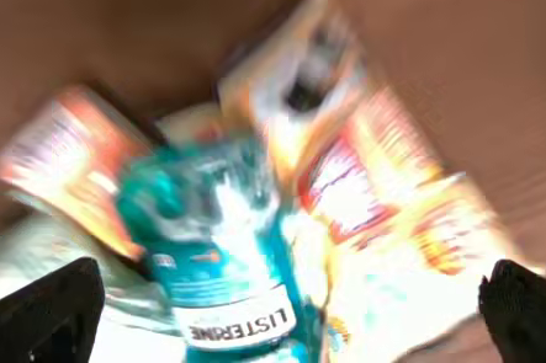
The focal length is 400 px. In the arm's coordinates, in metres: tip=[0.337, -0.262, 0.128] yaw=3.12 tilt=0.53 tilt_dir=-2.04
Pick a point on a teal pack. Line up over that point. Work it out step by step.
Teal pack: pixel (202, 209)
Spot straight below the gripper: (244, 224)
Gap right in the image ≈ -0.017 m
Gap up in the image ≈ 0.007 m
Image right, in the arm's axes = (cos(yaw), sin(yaw)) = (cos(3.12), sin(3.12)) = (-1.000, 0.022)
Image up, in the arm's axes = (-sin(yaw), cos(yaw)) = (-0.022, -1.000)
Move = gap right × image right + gap up × image up = -0.017 × (-1.000, 0.022) + 0.007 × (-0.022, -1.000) = (0.017, -0.007) m
Target = tip + move = (0.337, -0.262) + (0.017, -0.007) = (0.354, -0.269) m
Distance to move = √(0.017² + (-0.007)²) = 0.018 m
Lined up to begin with (within 0.02 m)? 0.018 < 0.02, so yes
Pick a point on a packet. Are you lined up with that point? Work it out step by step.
Packet: pixel (62, 159)
Spot straight below the gripper: (244, 224)
Gap right in the image ≈ -0.074 m
Gap up in the image ≈ 0.026 m
Image right, in the arm's axes = (cos(yaw), sin(yaw)) = (cos(3.12), sin(3.12)) = (-1.000, 0.022)
Image up, in the arm's axes = (-sin(yaw), cos(yaw)) = (-0.022, -1.000)
Move = gap right × image right + gap up × image up = -0.074 × (-1.000, 0.022) + 0.026 × (-0.022, -1.000) = (0.073, -0.028) m
Target = tip + move = (0.337, -0.262) + (0.073, -0.028) = (0.410, -0.290) m
Distance to move = √(0.073² + (-0.028)²) = 0.078 m
Lined up (within 0.02 m)? 0.078 ≥ 0.02, so no
